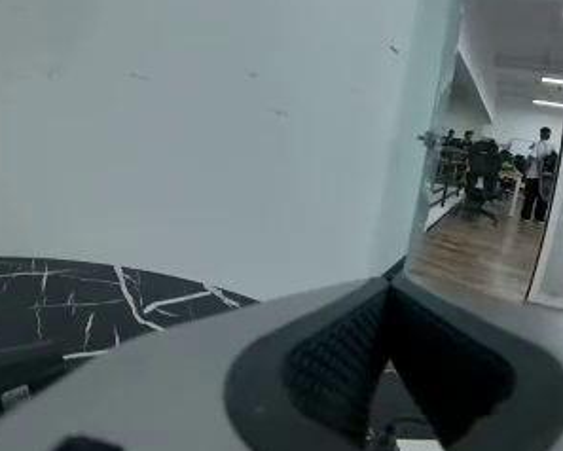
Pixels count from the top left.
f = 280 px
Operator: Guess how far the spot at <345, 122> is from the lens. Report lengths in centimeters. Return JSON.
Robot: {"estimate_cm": 98.4}
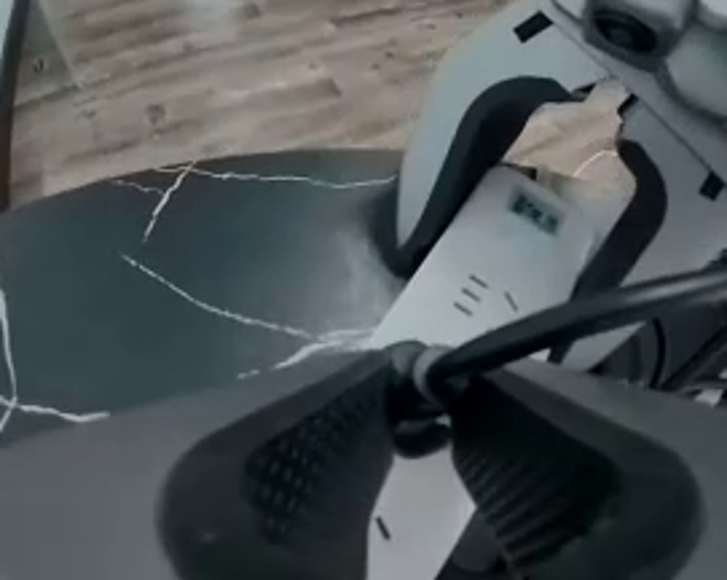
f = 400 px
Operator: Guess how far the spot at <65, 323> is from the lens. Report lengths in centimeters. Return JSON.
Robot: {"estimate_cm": 15.3}
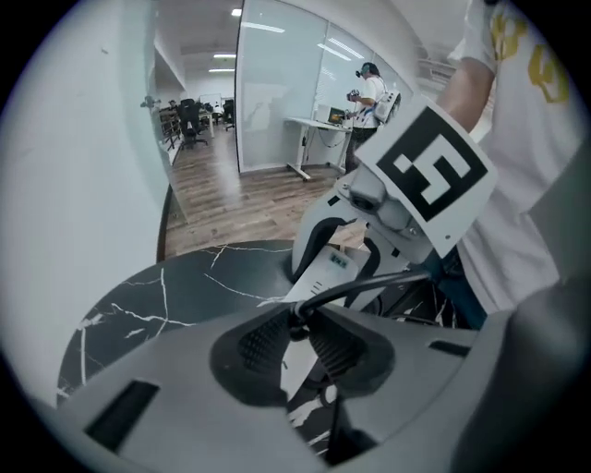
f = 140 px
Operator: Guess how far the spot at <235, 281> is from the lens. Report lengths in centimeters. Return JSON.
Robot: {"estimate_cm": 16.2}
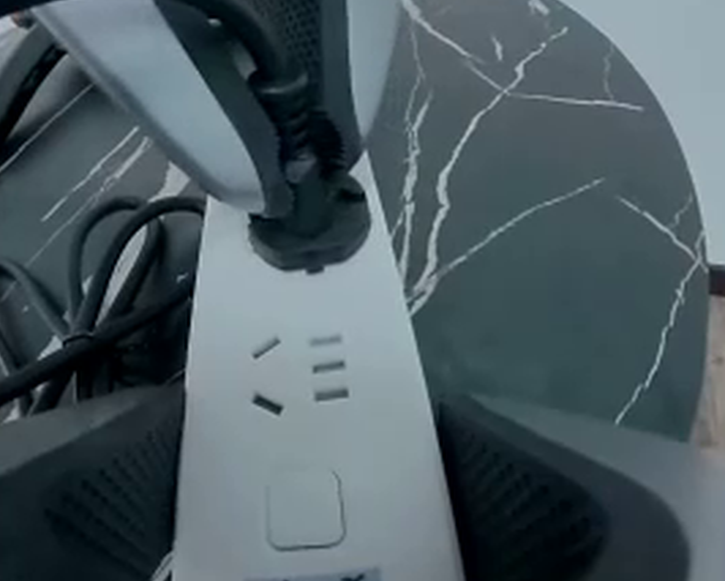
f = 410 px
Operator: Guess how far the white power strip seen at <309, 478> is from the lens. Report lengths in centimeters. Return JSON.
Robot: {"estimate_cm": 8.6}
